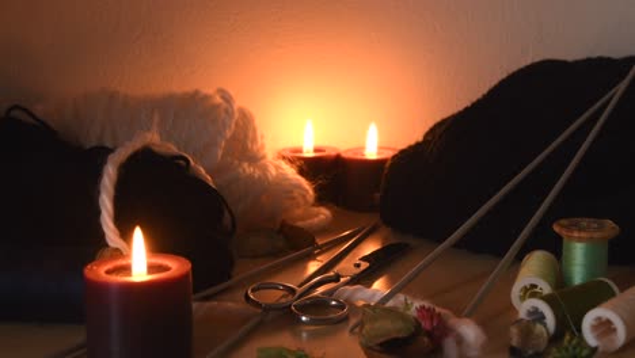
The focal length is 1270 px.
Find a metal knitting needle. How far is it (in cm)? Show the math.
Pixel: (490, 205)
Endpoints: (349, 330), (620, 83)
Size in the image = sqrt((620 - 349)**2 + (330 - 83)**2) = 367 px
Physical size ~ 21.5 cm
Depth = focal length * physical size / size in the image = 1270 * 21.5 / 367 = 74.4 cm
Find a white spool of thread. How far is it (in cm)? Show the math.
Pixel: (535, 275)
Endpoints: (513, 304), (551, 254)
Size in the image = sqrt((551 - 513)**2 + (304 - 254)**2) = 63 px
Physical size ~ 3.7 cm
Depth = focal length * physical size / size in the image = 1270 * 3.7 / 63 = 74.6 cm
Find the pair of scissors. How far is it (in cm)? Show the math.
Pixel: (316, 292)
Endpoints: (257, 307), (409, 247)
Size in the image = sqrt((409 - 257)**2 + (307 - 247)**2) = 163 px
Physical size ~ 9.6 cm
Depth = focal length * physical size / size in the image = 1270 * 9.6 / 163 = 74.8 cm
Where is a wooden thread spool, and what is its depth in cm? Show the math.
Pixel: (585, 247)
Endpoints: (575, 284), (592, 219)
Size in the image = sqrt((592 - 575)**2 + (284 - 219)**2) = 67 px
Physical size ~ 4.0 cm
Depth = focal length * physical size / size in the image = 1270 * 4.0 / 67 = 75.8 cm
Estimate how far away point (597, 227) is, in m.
0.752
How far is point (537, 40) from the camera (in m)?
0.975
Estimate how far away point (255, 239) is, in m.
0.861
